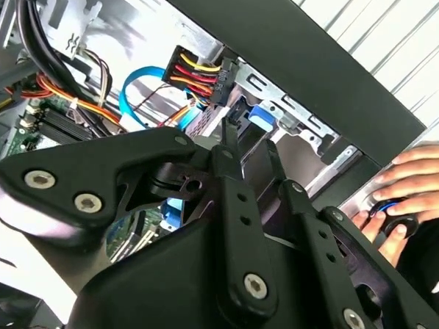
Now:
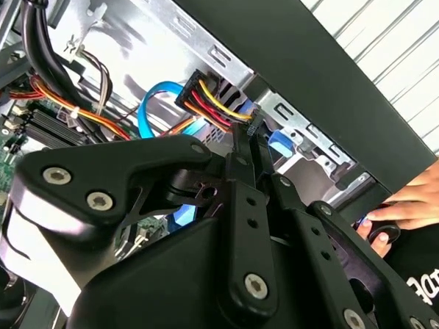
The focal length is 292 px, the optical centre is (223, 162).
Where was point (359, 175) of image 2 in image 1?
[345, 149]
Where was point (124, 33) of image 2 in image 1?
[125, 33]
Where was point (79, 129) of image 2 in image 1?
[85, 125]
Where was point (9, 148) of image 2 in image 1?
[25, 146]
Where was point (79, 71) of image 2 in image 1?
[85, 71]
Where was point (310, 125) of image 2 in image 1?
[286, 96]
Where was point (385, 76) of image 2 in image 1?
[388, 61]
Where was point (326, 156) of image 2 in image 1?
[309, 130]
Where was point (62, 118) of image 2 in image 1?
[70, 116]
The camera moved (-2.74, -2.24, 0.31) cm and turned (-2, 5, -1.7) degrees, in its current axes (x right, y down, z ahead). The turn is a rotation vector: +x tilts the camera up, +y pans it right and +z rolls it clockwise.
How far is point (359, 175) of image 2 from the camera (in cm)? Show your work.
Same point in image 1: (345, 149)
Lens distortion: small
Without the rotation = (345, 149) rotated by (2, -5, 1.7) degrees = (317, 142)
Disparity in x = 317 - 359 = -42 px
Pixels from centre = 317 - 223 = 94 px
Depth = (focal length * move right - pixels from centre * move ahead) / disparity = (292 * (-2.74) - 94 * 0.31) / (-42) = (-800.08 - 29.14) / (-42) = -829.22 / (-42) = 19.7 cm
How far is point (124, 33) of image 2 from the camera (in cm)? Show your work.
Same point in image 1: (125, 33)
Lens distortion: small
Without the rotation = (125, 33) rotated by (2, -5, 1.7) degrees = (98, 13)
Disparity in x = 98 - 124 = -26 px
Pixels from centre = 98 - 223 = -125 px
Depth = (focal length * move right - pixels from centre * move ahead) / disparity = (292 * (-2.74) - (-125) * 0.31) / (-26) = (-800.08 - (-38.75)) / (-26) = -761.33 / (-26) = 29.3 cm
